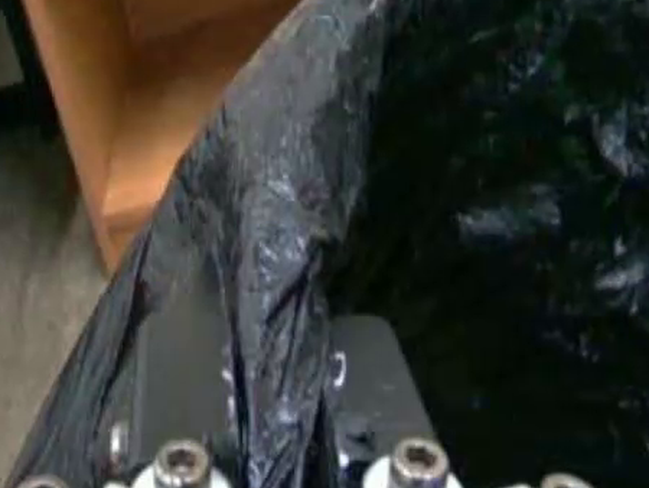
Measure the spot at pixel (488, 208) to the bin at (596, 147), straight line. Answer in inches.
1.1
How far does the camera sit from the bin at (596, 147), in inches?
7.8
Tell me the distance from the viewpoint to the spot at pixel (456, 9). Answer in inches.
6.4
From this vantage point, how far off is the spot at pixel (267, 137), in inches?
4.8
How far away does the spot at pixel (478, 305) sit from the point where this was shot, in inches?
8.2
If I'm looking through this camera, how far away is the spot at pixel (488, 208), in inches?
7.8
What depth would a depth sensor at the camera report for the spot at pixel (493, 318), in inches?
8.3
